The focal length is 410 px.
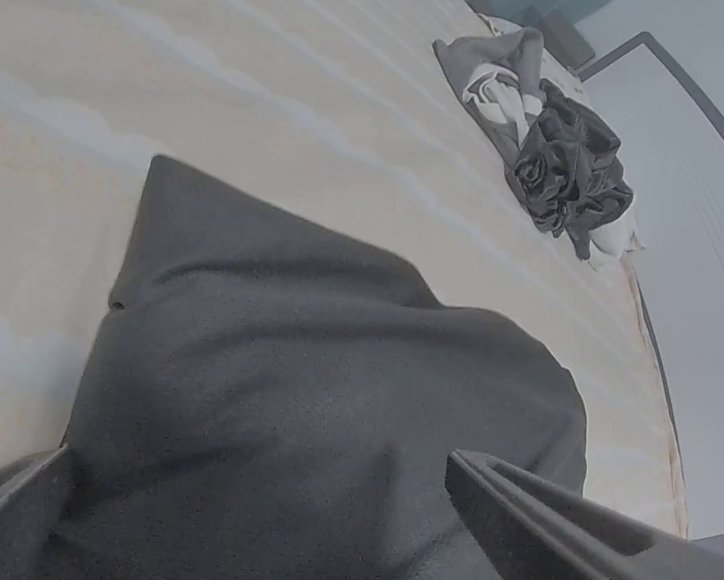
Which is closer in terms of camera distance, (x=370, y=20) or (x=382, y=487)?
(x=382, y=487)

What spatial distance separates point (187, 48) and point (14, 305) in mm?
142

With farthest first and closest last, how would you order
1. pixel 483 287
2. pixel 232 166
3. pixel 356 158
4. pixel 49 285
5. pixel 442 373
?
1. pixel 483 287
2. pixel 356 158
3. pixel 442 373
4. pixel 232 166
5. pixel 49 285

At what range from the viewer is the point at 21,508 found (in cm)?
5.6

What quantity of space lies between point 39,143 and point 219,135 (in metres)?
0.073

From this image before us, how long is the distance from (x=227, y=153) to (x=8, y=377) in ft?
0.380

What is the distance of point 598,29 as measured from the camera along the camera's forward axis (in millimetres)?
1355

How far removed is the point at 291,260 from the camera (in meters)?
0.140

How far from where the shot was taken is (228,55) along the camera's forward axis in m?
0.176

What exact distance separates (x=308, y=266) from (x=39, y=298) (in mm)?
90

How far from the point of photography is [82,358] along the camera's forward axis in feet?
0.286

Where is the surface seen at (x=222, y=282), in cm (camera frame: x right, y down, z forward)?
(-4.2, -0.2, 11.8)

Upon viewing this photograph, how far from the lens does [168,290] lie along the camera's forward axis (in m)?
0.106

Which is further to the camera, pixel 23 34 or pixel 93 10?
pixel 93 10

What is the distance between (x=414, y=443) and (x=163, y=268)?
11.6 centimetres

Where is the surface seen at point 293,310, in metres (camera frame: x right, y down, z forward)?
(-0.022, 0.007, 0.133)

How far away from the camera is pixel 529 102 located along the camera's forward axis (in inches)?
17.79

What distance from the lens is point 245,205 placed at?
13.6cm

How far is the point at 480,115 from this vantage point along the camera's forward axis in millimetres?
464

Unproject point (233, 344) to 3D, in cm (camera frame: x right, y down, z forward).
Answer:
(-3.7, 1.6, 11.4)

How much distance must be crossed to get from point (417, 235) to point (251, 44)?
144 mm

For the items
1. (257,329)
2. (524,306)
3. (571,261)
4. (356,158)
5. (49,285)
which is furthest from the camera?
(571,261)

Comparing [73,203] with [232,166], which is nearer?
[73,203]
